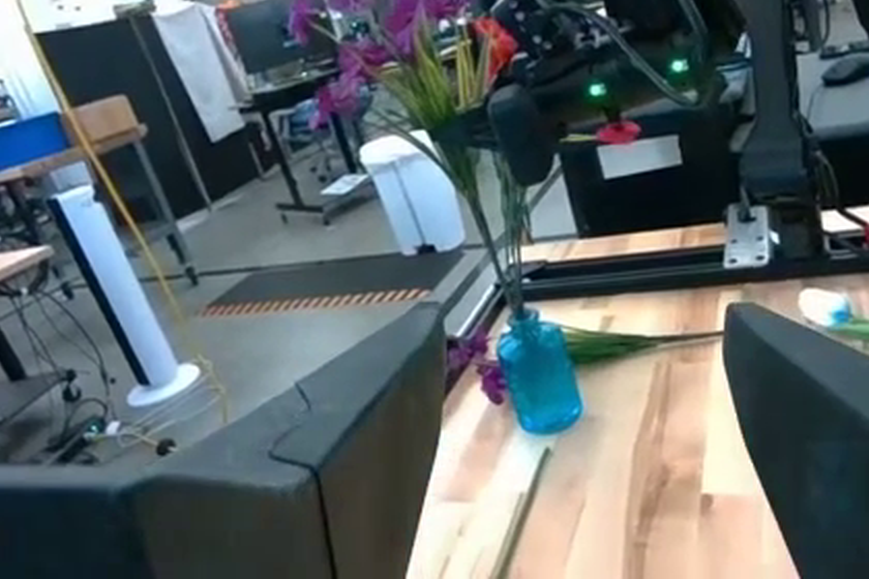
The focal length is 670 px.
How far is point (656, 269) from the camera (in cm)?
83.1
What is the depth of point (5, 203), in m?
2.839
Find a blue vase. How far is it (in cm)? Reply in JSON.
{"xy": [532, 344], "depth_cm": 59.4}
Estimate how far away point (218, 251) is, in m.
4.593
